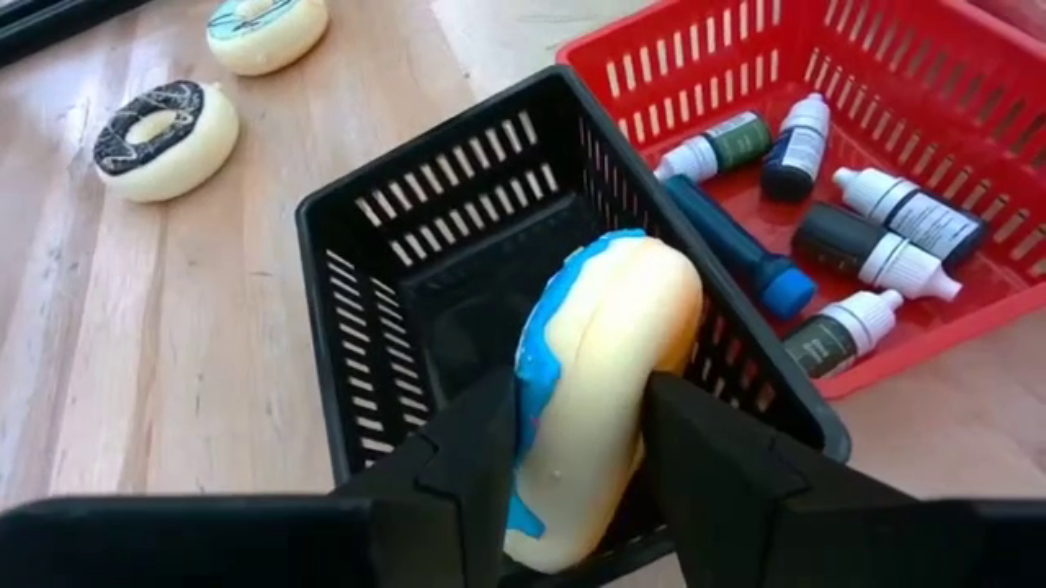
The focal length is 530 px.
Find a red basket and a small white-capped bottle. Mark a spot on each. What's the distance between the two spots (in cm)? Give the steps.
Red basket: pixel (924, 72), depth ≈ 17.4 cm
Small white-capped bottle: pixel (790, 165), depth ≈ 19.3 cm
Gap in the image plane ≈ 4.5 cm
Depth gap = 19.3 − 17.4 = 1.9 cm
Total distance = √(gap in the image plane² + depth gap²) = √(4.5² + 1.9²) = 4.9 cm
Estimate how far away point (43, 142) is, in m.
0.381
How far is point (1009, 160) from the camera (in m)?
0.158
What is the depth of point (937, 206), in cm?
17.0
